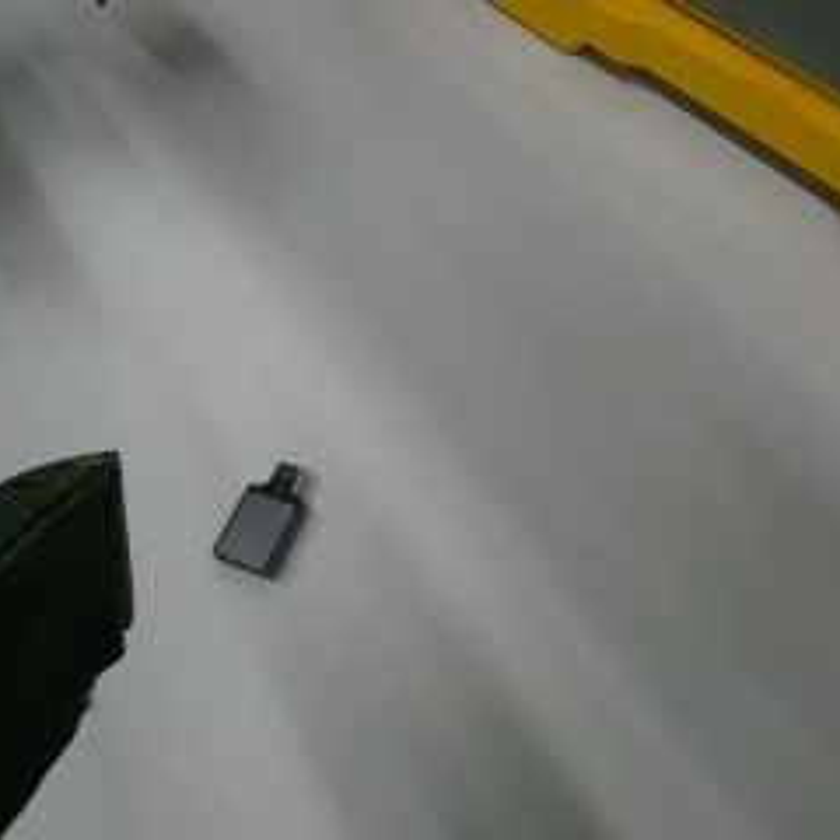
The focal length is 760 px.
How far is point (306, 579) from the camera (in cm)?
17.0
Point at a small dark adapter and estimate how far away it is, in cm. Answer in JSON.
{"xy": [267, 519], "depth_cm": 17.2}
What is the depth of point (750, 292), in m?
0.200
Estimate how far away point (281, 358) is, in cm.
20.4
